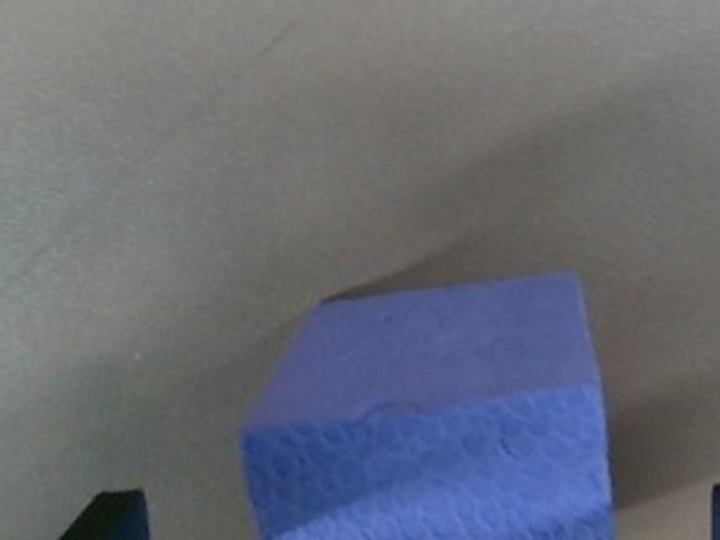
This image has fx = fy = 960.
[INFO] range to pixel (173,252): 22.1 centimetres.
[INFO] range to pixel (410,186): 20.8 centimetres.
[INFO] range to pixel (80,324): 22.9 centimetres.
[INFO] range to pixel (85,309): 22.8 centimetres.
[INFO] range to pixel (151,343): 22.8 centimetres.
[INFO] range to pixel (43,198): 22.2 centimetres.
